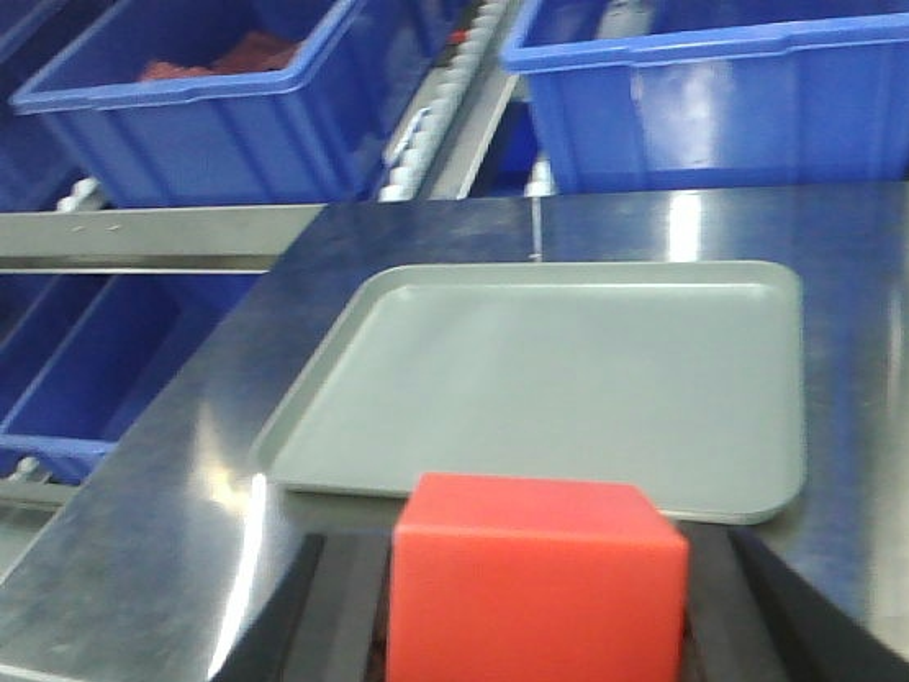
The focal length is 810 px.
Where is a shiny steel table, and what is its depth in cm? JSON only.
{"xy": [182, 494], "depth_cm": 55.0}
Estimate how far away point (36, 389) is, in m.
1.34
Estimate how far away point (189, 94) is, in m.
0.78
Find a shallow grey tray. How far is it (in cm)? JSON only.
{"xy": [541, 377], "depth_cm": 56.0}
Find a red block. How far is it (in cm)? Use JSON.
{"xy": [533, 609], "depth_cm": 9.4}
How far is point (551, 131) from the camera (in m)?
0.72
